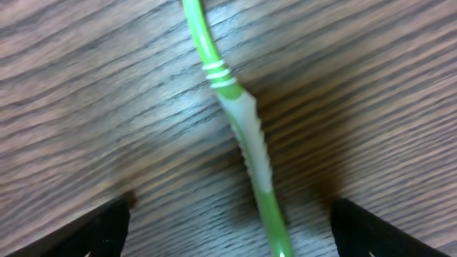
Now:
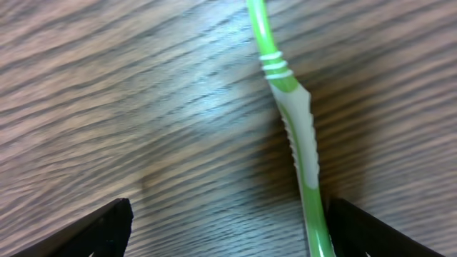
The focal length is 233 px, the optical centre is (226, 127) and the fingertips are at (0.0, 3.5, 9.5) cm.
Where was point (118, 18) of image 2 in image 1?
[57, 31]
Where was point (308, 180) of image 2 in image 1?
[261, 185]
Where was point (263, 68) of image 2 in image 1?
[206, 77]
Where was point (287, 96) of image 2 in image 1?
[233, 103]
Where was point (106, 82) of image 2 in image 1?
[48, 98]
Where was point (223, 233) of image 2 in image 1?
[207, 235]
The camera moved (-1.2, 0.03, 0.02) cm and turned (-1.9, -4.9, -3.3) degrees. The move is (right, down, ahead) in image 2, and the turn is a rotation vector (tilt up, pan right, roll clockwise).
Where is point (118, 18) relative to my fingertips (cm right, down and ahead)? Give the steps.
Match in image 1: (57, 31)
Lens distortion: small
With the camera's turn undone = (57, 31) rotated by (1.9, 4.9, 3.3) degrees = (89, 19)
Disparity in x = 89 - 118 = -29 px
Pixels from centre = 89 - 226 = -137 px
Depth = (focal length * move right - pixels from centre * move ahead) / disparity = (233 * (-1.2) - (-137) * 0.02) / (-29) = (-279.6 - (-2.74)) / (-29) = -276.86 / (-29) = 9.5 cm
Right of the camera = (x - centre x) * depth / focal length = (118 - 226) * 9.5 / 233 = -4.4 cm
Down from the camera = (y - centre y) * depth / focal length = (18 - 127) * 9.5 / 233 = -4.4 cm
Offset = (right, down, depth) - fingertips = (-4.4, -4.4, 9.5) - (0.0, 3.5, 9.5) = (-4.4, -7.9, 0.0) cm
Is that point where the fingertips would close? no
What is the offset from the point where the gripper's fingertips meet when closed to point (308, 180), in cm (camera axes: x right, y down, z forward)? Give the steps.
Match in image 1: (261, 185)
Lens distortion: small
With the camera's turn undone = (261, 185) rotated by (1.9, 4.9, 3.3) degrees = (278, 180)
Disparity in x = 278 - 308 = -30 px
Pixels from centre = 278 - 226 = 52 px
Depth = (focal length * move right - pixels from centre * move ahead) / disparity = (233 * (-1.2) - 52 * 0.02) / (-30) = (-279.6 - 1.04) / (-30) = -280.64 / (-30) = 9.4 cm
Right of the camera = (x - centre x) * depth / focal length = (308 - 226) * 9.4 / 233 = 3.3 cm
Down from the camera = (y - centre y) * depth / focal length = (180 - 127) * 9.4 / 233 = 2.1 cm
Offset = (right, down, depth) - fingertips = (3.3, 2.1, 9.4) - (0.0, 3.5, 9.5) = (3.3, -1.4, -0.1) cm
Is that point where the fingertips would close? maybe
